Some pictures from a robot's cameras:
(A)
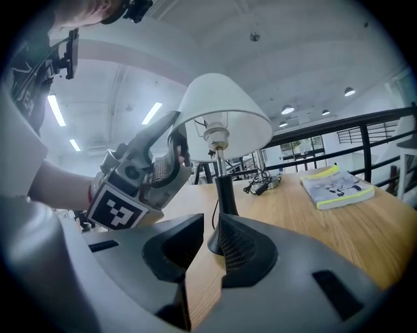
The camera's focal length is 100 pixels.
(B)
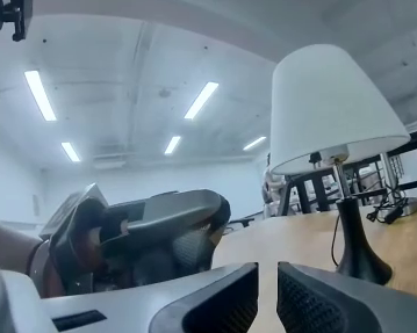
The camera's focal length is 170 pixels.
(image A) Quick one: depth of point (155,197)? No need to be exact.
About 10 cm

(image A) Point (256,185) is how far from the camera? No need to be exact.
About 43 cm

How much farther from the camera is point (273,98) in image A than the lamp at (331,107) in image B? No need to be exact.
335 cm

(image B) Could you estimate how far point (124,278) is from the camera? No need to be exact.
About 15 cm

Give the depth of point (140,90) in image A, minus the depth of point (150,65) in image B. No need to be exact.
-97 cm

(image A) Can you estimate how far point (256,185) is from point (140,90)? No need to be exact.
About 378 cm

